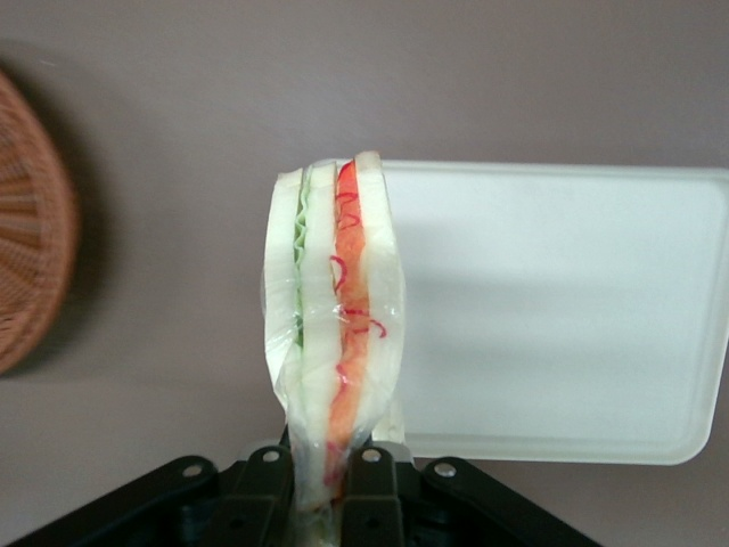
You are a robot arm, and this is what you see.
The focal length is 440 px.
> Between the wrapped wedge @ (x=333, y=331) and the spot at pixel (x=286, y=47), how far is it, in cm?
29.6 centimeters
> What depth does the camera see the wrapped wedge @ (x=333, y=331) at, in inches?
5.8 inches
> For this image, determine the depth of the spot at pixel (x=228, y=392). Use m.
0.414 meters
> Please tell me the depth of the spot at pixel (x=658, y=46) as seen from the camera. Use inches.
13.6 inches
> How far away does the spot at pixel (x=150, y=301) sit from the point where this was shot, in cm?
39.7 centimeters
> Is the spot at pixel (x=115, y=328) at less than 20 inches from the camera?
Yes
